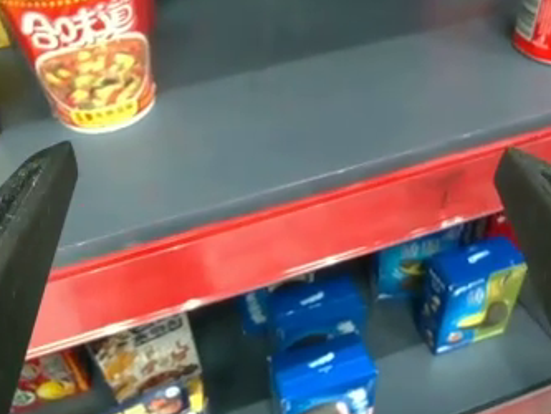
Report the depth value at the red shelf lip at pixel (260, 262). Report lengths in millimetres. It's about 296 mm away.
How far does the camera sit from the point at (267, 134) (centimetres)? Estimated at 32.8 cm.
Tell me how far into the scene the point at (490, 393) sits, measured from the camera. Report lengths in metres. It's about 0.636 m away.
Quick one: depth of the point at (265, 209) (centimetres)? The depth is 28.9 cm.
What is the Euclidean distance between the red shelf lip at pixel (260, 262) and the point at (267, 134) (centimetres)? Somewhere around 8.1 cm.
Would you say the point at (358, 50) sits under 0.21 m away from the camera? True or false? false
